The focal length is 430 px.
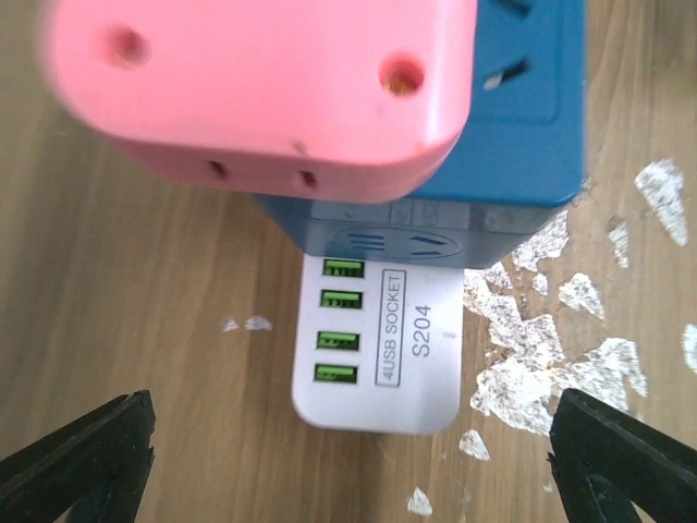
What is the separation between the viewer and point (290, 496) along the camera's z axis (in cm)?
14.7

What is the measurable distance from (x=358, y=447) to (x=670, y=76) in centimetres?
19.1

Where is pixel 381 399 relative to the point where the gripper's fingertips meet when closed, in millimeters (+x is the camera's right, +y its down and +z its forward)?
(9, 4, 28)

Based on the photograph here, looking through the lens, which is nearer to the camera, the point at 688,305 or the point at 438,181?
the point at 438,181

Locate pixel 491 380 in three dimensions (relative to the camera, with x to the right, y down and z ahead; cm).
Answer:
(5.2, 4.1, 15.3)

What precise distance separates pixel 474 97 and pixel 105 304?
0.15 m

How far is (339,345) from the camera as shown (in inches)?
4.94

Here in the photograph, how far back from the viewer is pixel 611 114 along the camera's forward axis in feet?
0.56

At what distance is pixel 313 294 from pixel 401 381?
36 mm

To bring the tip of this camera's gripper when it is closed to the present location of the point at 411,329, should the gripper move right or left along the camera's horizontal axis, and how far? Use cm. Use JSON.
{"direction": "right", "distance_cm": 1.8}

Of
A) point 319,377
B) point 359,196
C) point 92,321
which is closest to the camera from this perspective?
point 359,196

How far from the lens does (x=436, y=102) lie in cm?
5.3

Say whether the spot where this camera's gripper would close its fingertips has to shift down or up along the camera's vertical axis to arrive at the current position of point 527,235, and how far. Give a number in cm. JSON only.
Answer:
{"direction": "up", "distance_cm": 4.0}

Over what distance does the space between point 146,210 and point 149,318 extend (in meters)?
0.04

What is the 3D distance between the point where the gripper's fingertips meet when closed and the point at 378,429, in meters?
0.03

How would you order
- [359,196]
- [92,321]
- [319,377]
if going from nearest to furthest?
1. [359,196]
2. [319,377]
3. [92,321]

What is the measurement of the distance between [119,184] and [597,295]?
187 millimetres

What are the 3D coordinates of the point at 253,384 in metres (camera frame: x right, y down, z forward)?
(-0.034, 0.042, 0.153)

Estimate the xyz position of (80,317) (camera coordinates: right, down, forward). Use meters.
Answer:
(-0.099, 0.019, 0.157)

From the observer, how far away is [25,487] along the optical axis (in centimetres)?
6.0

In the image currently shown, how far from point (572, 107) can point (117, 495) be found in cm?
10.8

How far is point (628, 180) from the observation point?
0.542 ft

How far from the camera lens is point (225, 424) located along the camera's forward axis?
0.15m

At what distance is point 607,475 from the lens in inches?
2.95

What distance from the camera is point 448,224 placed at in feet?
0.27

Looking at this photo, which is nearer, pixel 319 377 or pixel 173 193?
pixel 319 377
